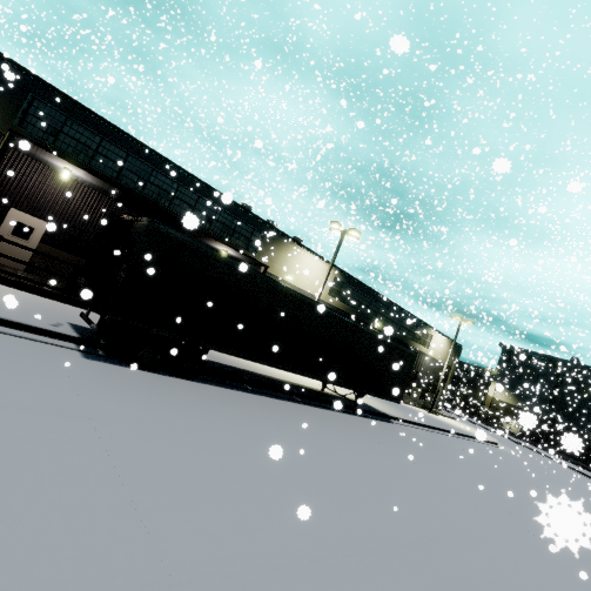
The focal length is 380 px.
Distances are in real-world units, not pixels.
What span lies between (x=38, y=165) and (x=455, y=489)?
21.3 metres

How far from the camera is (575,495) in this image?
1996 cm

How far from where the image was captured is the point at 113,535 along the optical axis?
3.96 metres

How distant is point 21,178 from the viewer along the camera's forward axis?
1756cm

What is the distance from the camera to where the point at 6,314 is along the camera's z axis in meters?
9.93

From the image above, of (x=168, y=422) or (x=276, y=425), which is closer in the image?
(x=168, y=422)

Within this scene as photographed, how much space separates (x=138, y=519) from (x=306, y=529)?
7.79 ft

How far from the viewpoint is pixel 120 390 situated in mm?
8369

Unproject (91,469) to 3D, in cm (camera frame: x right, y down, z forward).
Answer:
(-254, 217, 497)

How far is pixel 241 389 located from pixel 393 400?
30.6 feet

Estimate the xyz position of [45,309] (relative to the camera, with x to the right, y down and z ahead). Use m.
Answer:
(-7.82, 0.42, 12.41)

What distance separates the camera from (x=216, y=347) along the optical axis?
39.6ft

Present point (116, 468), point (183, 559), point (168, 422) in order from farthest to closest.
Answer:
1. point (168, 422)
2. point (116, 468)
3. point (183, 559)

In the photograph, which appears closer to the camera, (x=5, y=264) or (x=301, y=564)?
(x=301, y=564)

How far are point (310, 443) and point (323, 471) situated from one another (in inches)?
70.5

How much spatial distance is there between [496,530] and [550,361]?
72.1 metres

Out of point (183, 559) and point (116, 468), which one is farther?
point (116, 468)

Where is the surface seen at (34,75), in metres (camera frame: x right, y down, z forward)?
(-10.36, -8.81, 15.43)

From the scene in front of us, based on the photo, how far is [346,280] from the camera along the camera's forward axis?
1126 inches

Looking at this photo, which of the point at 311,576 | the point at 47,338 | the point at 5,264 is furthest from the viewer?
the point at 5,264

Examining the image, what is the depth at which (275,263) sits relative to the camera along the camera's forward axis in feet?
79.9

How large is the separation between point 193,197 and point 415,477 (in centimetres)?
1685

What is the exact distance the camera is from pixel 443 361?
131ft
